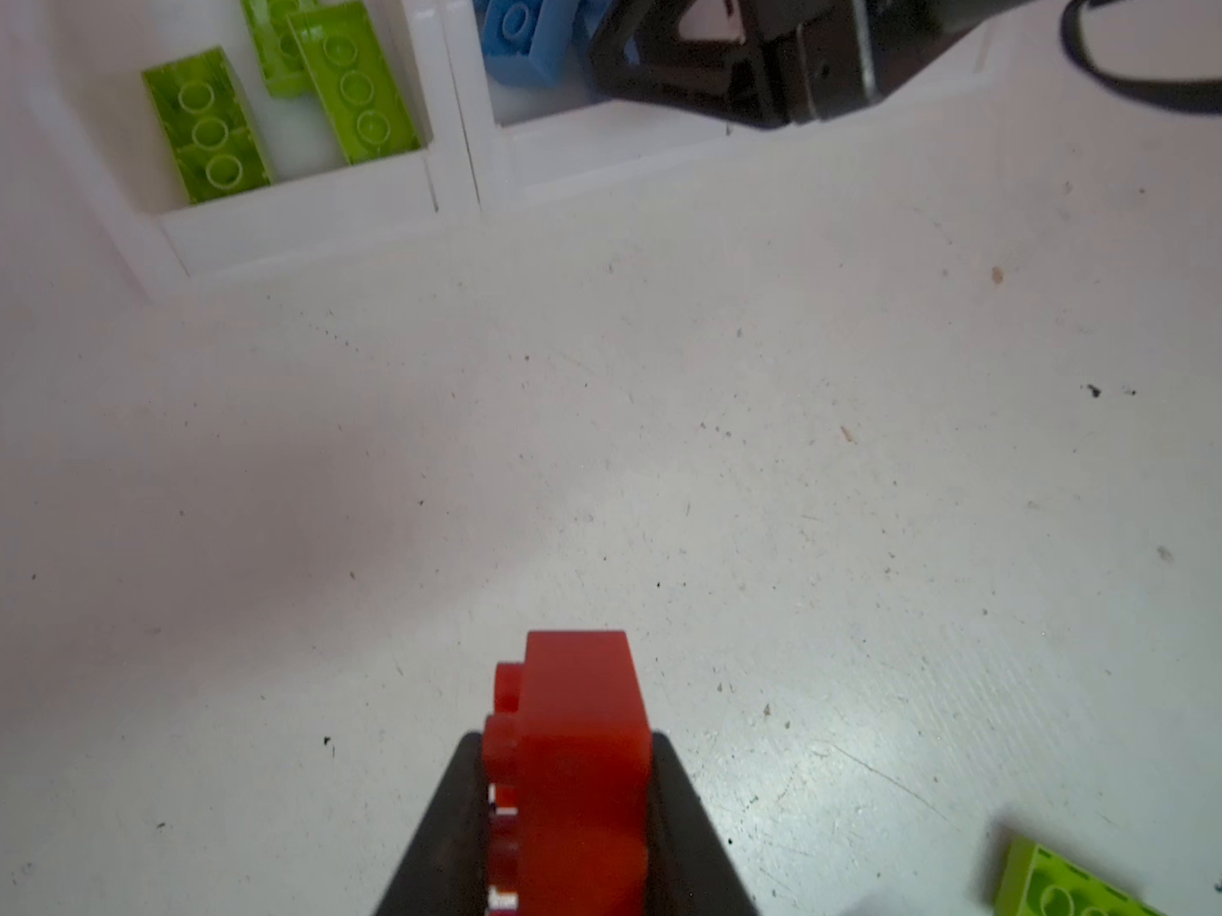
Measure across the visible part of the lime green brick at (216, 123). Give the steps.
Physical size ≈ 3.2 cm
Edges: (168, 142), (248, 112)
Size in the image = sqrt((248 - 168)^2 + (142 - 112)^2) = 85 px
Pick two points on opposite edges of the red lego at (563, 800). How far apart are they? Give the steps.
Physical size ≈ 2.2 cm
Edges: (495, 800), (646, 800)
Size in the image = 646 - 495 = 151 px
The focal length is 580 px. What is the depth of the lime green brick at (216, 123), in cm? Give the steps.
Depth = focal length * physical size / size in the image = 580 * 3.2 / 85 = 21.8 cm
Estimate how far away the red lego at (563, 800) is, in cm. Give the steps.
Depth = focal length * physical size / size in the image = 580 * 2.2 / 151 = 8.5 cm
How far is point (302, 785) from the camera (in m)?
0.208
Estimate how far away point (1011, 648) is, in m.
0.242
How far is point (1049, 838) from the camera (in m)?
0.230
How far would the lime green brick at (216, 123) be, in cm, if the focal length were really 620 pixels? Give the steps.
Depth = focal length * physical size / size in the image = 620 * 3.2 / 85 = 23.3 cm
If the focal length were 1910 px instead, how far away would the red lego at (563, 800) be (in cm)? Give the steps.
Depth = focal length * physical size / size in the image = 1910 * 2.2 / 151 = 27.8 cm
